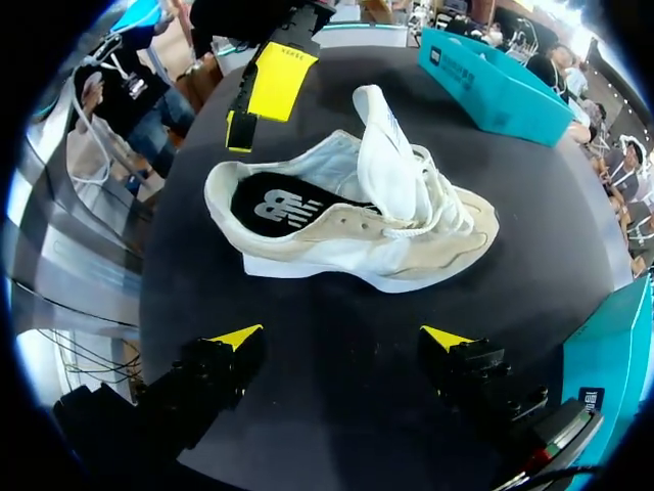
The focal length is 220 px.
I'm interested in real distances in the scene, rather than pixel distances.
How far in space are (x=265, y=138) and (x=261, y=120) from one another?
0.236 ft

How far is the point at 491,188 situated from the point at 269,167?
0.306 metres

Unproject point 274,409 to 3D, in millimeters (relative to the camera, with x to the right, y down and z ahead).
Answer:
(-72, 171, 178)

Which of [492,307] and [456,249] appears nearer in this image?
[456,249]

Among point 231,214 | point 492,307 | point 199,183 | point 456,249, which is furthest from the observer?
point 199,183

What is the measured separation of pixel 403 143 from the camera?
0.108 m

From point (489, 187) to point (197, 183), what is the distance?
47.6 centimetres

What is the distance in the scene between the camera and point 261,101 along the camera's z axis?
0.095m

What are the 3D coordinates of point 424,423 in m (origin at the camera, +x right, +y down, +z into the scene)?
(0.089, 0.185, 0.163)

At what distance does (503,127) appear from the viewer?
29.0cm

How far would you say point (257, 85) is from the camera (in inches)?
3.46

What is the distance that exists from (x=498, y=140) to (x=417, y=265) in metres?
0.363

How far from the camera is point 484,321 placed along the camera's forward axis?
19.8cm

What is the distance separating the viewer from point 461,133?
1.006 ft

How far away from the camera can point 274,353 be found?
0.201 m

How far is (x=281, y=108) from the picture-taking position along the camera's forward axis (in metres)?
0.102

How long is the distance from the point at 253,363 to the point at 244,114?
15.4 centimetres

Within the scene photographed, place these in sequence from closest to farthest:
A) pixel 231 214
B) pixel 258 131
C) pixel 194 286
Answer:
pixel 231 214, pixel 194 286, pixel 258 131

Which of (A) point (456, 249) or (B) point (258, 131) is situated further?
(B) point (258, 131)

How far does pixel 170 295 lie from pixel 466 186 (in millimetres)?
452

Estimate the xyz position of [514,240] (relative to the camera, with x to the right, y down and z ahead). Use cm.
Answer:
(24.2, -1.5, 22.9)

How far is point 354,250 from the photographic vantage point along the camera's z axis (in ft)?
0.523

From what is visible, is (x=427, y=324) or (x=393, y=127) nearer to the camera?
(x=393, y=127)
